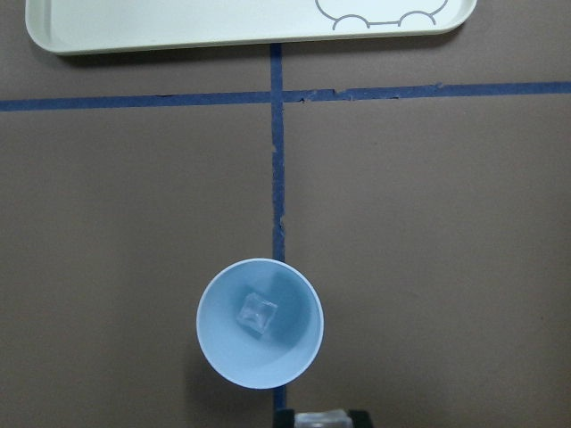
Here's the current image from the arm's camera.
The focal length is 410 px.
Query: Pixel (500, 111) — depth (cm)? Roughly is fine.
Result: About 33cm.
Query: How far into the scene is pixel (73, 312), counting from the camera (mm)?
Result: Around 324mm.
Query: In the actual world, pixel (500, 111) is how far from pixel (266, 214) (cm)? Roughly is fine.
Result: The distance is about 20cm.
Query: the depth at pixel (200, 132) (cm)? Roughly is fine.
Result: I'd estimate 33cm.
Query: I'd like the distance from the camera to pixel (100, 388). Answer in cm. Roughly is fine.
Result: Approximately 32cm.
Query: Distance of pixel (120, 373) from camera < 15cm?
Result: nope
